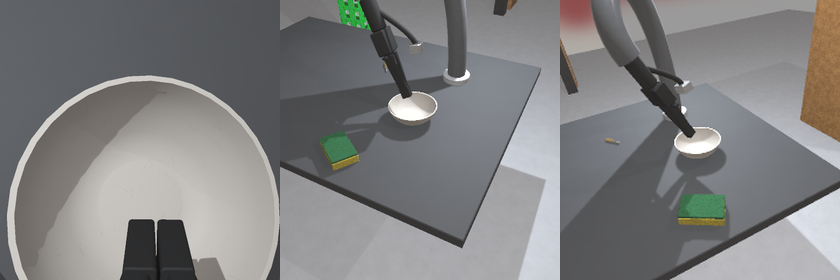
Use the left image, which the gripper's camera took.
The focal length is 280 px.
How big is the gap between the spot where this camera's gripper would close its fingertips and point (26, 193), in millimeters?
68

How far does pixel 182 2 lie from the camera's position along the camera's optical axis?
0.709 feet

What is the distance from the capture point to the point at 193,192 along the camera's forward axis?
186mm

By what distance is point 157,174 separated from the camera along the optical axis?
18.4cm

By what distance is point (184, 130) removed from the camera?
179 mm

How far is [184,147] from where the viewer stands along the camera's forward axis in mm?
184

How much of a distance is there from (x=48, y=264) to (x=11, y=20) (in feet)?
0.505

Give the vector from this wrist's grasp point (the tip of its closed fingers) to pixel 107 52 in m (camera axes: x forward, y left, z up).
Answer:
(0.084, 0.029, 0.105)

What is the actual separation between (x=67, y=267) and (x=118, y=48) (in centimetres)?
14.3

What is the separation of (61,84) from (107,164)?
0.062m

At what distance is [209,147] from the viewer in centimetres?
17.7

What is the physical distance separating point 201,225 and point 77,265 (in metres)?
0.079

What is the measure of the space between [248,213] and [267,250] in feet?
0.075

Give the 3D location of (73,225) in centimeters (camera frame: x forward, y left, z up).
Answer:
(16.4, 3.9, -4.9)

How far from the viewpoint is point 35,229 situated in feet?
0.466

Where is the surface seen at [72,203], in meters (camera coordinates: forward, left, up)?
(0.167, 0.039, -0.037)

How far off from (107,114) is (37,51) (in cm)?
7.0

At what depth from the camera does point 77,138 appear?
0.529 ft

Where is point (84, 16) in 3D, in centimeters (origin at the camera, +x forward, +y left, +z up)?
(20.0, 3.9, 8.7)

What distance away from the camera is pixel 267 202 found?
15.5 centimetres

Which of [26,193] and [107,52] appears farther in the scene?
[107,52]
